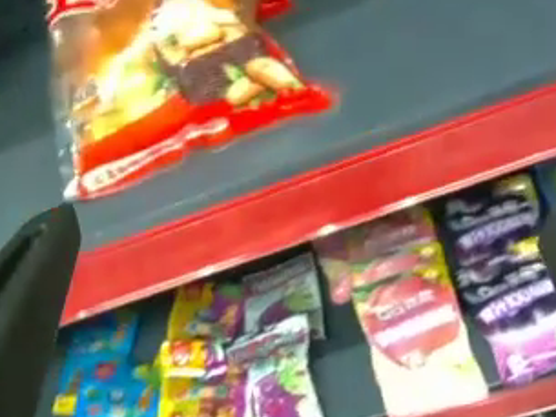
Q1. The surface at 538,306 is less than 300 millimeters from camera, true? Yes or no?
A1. No

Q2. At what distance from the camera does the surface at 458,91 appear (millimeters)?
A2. Approx. 340 millimeters

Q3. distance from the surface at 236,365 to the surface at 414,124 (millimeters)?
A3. Approx. 483 millimeters

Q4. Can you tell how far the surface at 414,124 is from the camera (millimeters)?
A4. Approx. 336 millimeters

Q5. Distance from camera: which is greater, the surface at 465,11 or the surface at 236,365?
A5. The surface at 236,365

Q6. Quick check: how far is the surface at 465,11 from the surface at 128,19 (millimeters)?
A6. Approx. 209 millimeters

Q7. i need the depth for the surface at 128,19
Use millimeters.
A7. Approx. 374 millimeters

